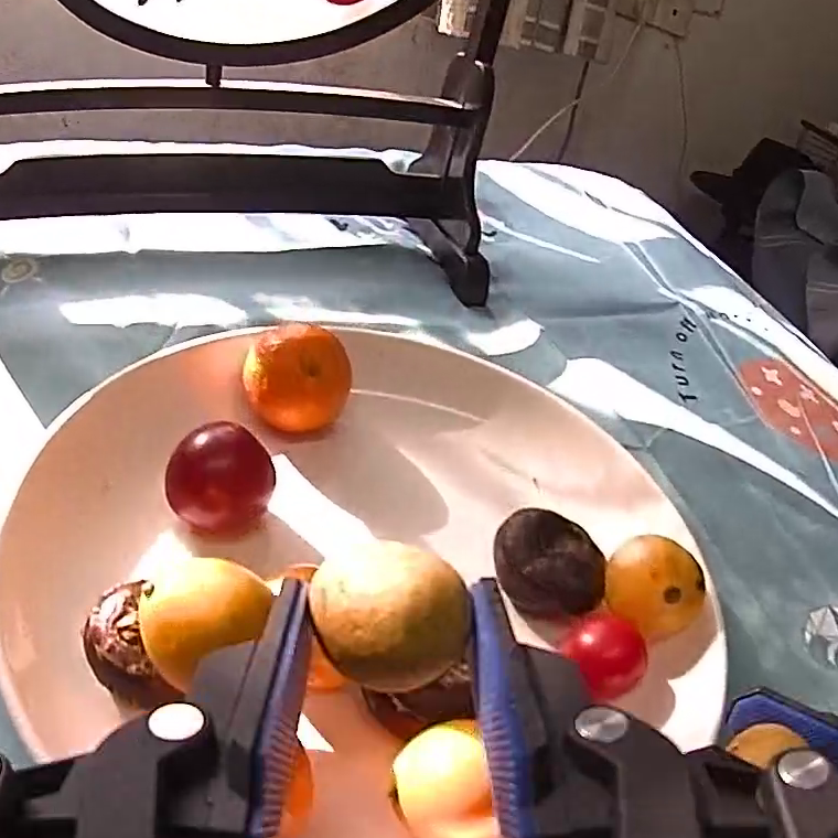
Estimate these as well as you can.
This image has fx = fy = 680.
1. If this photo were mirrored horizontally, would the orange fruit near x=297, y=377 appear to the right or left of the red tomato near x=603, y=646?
right
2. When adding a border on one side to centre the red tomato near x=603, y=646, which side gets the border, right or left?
right
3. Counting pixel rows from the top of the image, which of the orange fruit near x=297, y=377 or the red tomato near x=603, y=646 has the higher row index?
the red tomato
